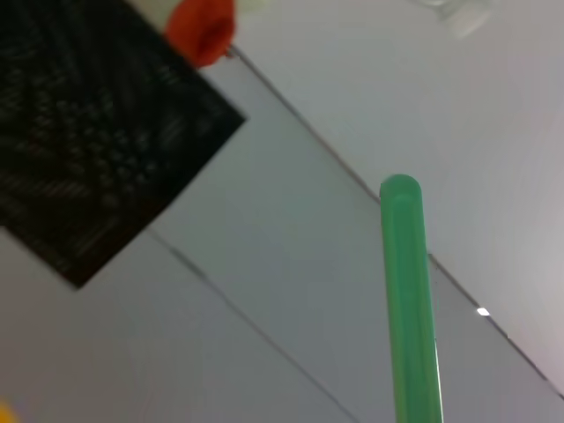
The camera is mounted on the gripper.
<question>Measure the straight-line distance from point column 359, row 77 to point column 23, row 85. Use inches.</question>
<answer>It's about 27.4 inches.</answer>
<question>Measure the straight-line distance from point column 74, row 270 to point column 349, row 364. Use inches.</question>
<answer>It's about 20.2 inches.</answer>
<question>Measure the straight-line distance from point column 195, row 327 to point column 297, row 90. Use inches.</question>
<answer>It's about 18.3 inches.</answer>
